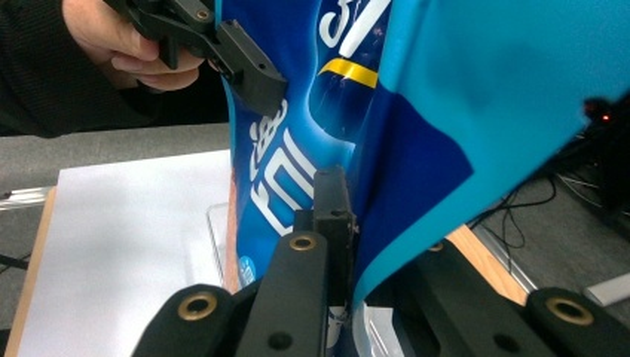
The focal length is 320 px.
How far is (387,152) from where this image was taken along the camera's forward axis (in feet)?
0.22

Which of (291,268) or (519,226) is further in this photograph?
(519,226)

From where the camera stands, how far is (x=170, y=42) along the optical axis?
16.6 cm

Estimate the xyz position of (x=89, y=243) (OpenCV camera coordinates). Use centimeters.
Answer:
(-27.7, 8.0, 39.6)

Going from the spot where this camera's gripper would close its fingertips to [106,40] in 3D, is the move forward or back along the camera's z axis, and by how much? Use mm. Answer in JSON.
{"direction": "forward", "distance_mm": 67}

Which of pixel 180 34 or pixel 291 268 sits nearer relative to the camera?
pixel 291 268

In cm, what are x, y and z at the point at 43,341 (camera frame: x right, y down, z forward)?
(-26.3, 15.8, 31.2)

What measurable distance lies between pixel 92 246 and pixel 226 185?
0.609 feet

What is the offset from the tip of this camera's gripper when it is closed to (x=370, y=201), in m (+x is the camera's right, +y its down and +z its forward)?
(0.004, -0.001, -0.038)

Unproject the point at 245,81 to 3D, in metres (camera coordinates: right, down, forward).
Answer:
(-0.029, -0.042, 0.138)

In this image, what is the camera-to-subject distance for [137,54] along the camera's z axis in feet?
0.57

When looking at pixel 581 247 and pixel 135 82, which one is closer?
pixel 135 82

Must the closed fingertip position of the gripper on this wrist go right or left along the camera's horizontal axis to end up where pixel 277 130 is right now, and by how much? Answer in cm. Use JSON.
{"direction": "left", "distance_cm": 2.3}

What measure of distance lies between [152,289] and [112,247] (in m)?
0.08

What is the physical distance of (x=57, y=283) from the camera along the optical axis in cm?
35.5

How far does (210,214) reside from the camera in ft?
1.15

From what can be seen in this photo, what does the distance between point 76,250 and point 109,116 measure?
23.3cm

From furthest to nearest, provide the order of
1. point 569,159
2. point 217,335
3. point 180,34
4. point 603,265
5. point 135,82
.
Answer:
point 569,159 → point 603,265 → point 135,82 → point 180,34 → point 217,335

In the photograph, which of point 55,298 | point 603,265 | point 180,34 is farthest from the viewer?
point 603,265

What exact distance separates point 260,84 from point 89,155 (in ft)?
4.98

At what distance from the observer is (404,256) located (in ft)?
0.20

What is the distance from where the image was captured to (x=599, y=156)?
5.619 ft

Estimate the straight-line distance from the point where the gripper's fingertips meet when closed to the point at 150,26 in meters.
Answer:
0.12

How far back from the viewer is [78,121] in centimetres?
23.8

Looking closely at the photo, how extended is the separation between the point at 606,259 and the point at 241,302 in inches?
70.88

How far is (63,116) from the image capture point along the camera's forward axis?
23.0 cm

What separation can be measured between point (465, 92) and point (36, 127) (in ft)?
0.95
